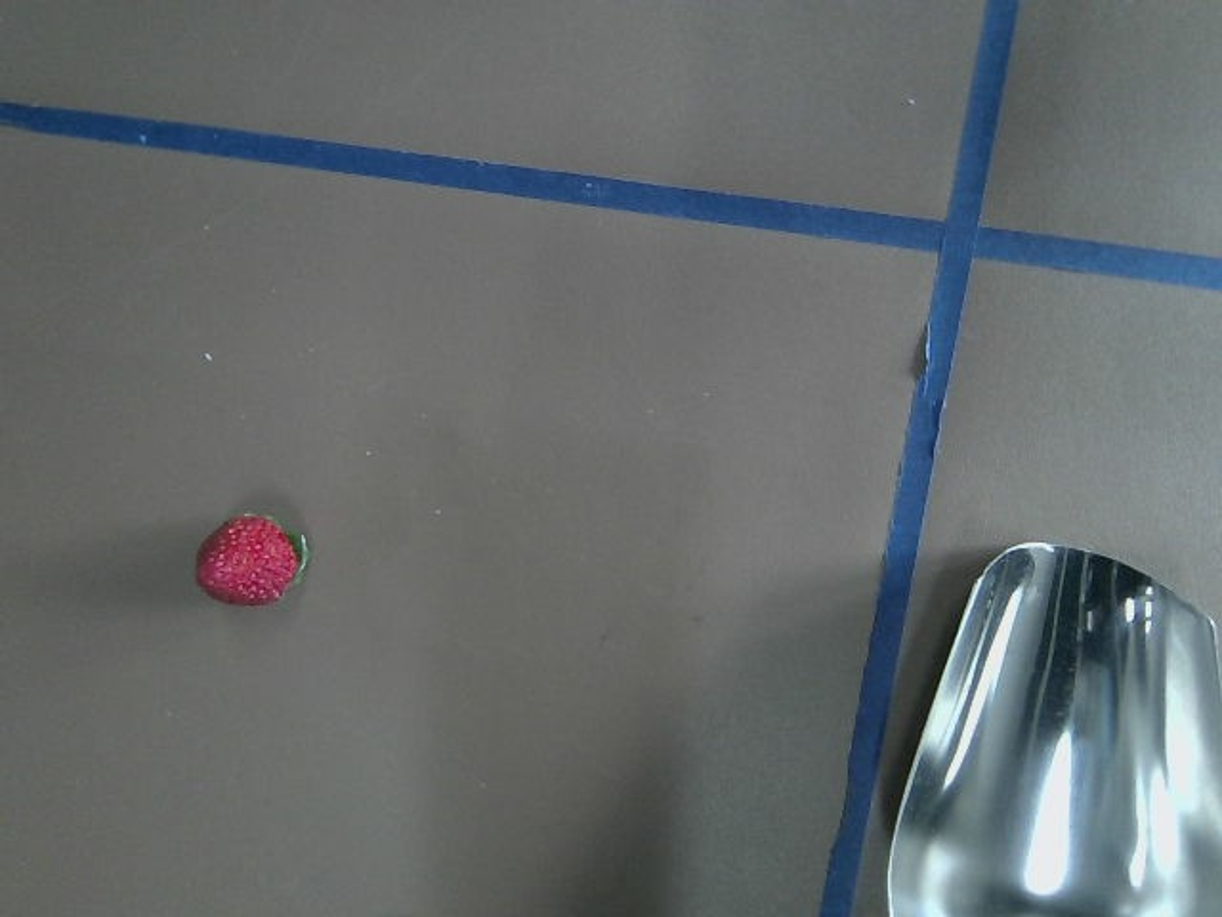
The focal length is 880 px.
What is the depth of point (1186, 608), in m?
0.269
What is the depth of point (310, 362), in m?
0.314
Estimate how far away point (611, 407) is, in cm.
30.1
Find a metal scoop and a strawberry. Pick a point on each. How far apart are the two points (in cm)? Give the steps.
Metal scoop: pixel (1062, 797), depth ≈ 26.9 cm
Strawberry: pixel (249, 562), depth ≈ 29.3 cm
Offset across the image ≈ 26.7 cm
Depth offset = 29.3 - 26.9 = 2.4 cm
Total distance = √(offset across the image² + depth offset²) = √(26.7² + 2.4²) = 26.8 cm
